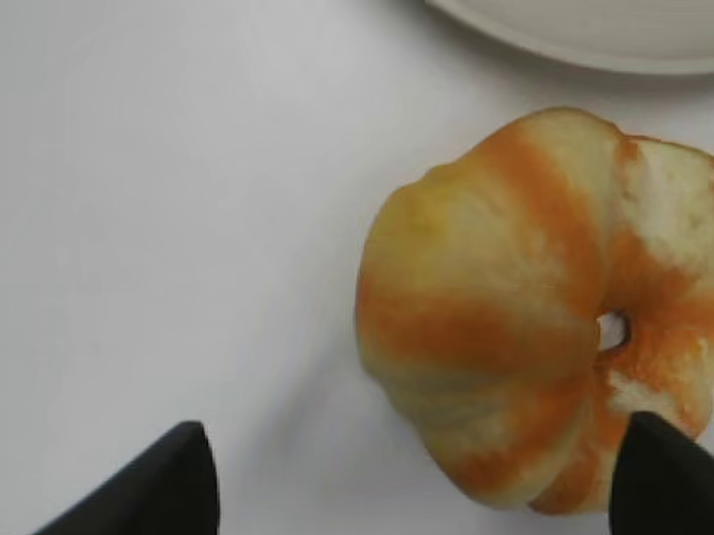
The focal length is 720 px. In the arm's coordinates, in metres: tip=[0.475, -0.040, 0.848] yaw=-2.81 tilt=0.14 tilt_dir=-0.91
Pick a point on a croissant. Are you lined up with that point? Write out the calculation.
Croissant: at (543, 310)
Spot straight below the gripper: (424, 415)
Offset right in the image: about 0.022 m
Offset up in the image: about 0.024 m
Image right, in the arm's axes = (cos(yaw), sin(yaw)) = (cos(-2.81), sin(-2.81)) = (-0.946, -0.326)
Image up, in the arm's axes = (-sin(yaw), cos(yaw)) = (0.326, -0.946)
Move = offset right * image right + offset up * image up = 0.022 * (-0.946, -0.326) + 0.024 * (0.326, -0.946) = (-0.013, -0.030) m
Target = tip + move = (0.475, -0.040) + (-0.013, -0.030) = (0.462, -0.070) m
Length of the move = sqrt((-0.013)^2 + (-0.030)^2) = 0.033 m
Lined up (within 0.02 m)? 0.033 >= 0.02, so no
